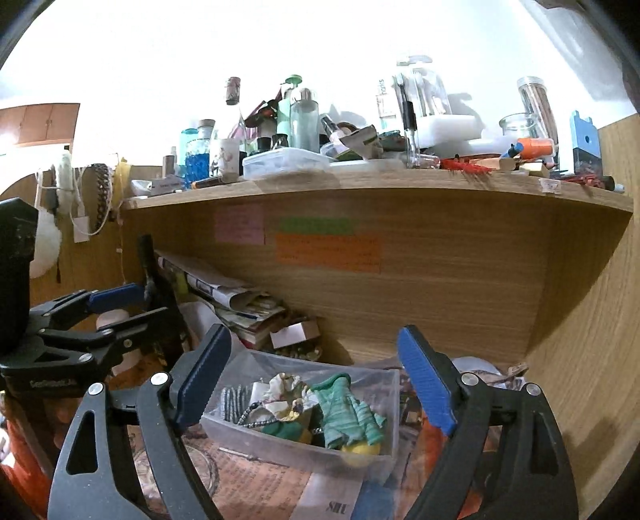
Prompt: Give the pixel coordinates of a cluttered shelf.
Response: (359, 179)

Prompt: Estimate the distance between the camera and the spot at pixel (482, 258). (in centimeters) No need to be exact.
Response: 34

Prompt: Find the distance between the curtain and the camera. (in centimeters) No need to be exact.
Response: curtain not found

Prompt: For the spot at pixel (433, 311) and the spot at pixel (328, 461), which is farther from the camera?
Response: spot at pixel (433, 311)

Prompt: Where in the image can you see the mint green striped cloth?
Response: (348, 411)

